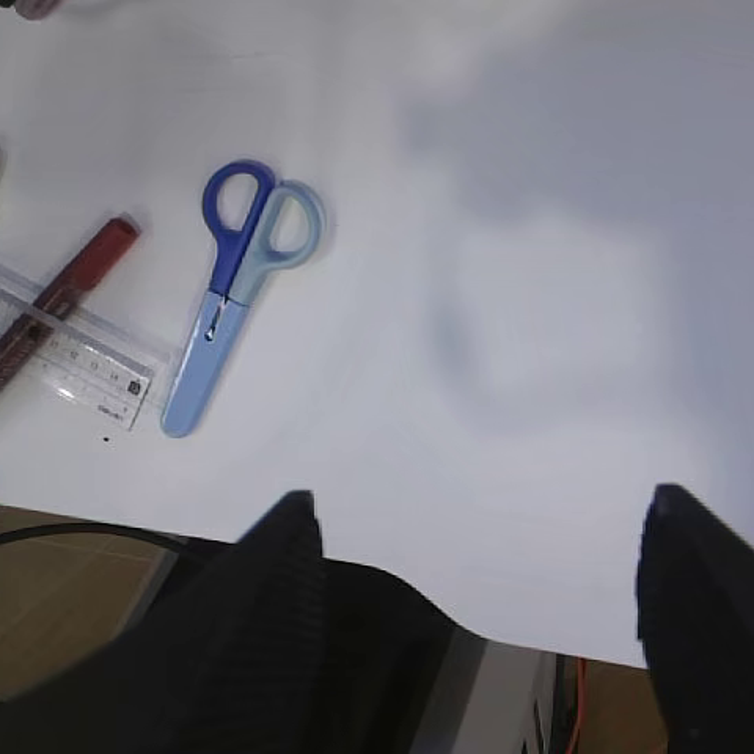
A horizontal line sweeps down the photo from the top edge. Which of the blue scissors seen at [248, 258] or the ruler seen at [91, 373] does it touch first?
the blue scissors

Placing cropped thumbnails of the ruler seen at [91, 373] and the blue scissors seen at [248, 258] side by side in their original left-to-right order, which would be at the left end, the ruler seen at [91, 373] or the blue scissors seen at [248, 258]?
the ruler

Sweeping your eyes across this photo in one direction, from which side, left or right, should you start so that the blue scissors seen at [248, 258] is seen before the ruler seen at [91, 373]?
right

